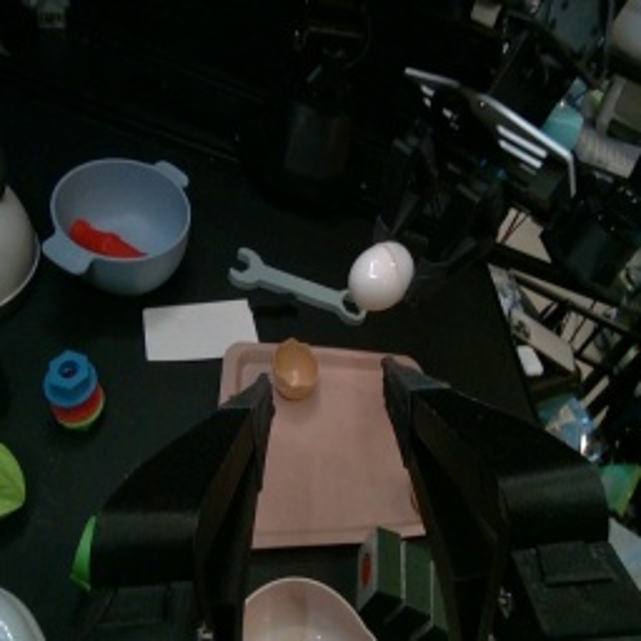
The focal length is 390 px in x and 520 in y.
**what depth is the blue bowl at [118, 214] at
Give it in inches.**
15.7 in.

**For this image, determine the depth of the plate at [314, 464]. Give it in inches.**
13.3 in.

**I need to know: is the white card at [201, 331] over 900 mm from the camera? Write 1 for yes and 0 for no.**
0

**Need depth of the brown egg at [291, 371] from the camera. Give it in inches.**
13.9 in.

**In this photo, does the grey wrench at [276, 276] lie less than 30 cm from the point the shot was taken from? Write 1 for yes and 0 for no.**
0

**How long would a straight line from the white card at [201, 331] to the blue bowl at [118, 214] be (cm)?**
13.0 cm.

